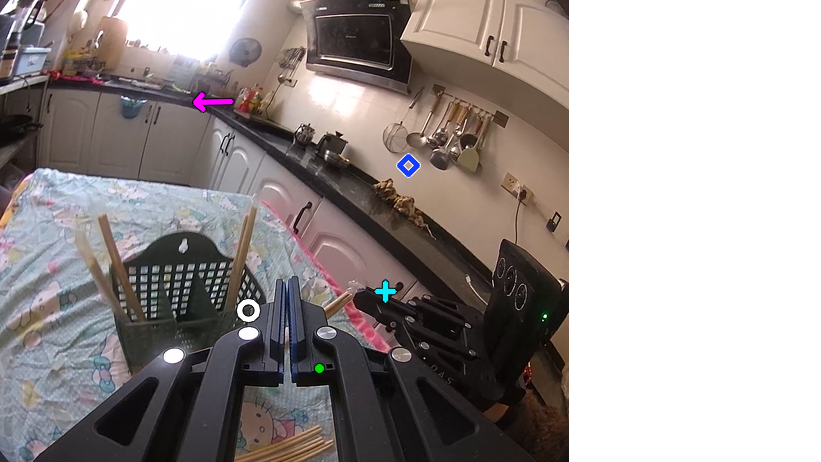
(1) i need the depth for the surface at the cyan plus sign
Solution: 22.4 in
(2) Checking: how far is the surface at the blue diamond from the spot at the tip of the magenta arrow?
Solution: 54.2 in
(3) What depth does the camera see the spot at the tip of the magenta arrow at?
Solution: 54.0 in
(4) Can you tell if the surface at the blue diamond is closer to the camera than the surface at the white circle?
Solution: No
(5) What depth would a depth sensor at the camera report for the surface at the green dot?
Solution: 2.6 in
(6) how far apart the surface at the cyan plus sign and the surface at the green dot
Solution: 22.6 in
